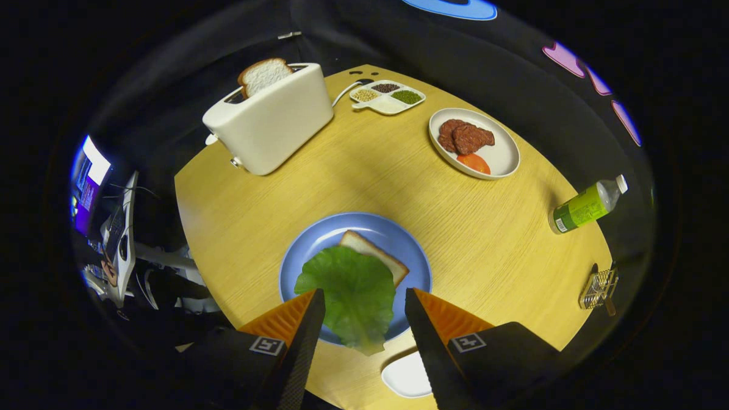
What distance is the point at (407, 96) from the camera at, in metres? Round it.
0.42 metres
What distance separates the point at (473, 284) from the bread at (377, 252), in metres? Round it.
0.16 metres
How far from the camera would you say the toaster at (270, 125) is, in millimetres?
274 millimetres
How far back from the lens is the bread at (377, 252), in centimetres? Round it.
26 centimetres
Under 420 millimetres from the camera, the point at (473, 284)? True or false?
true
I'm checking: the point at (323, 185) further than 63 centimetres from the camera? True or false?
false
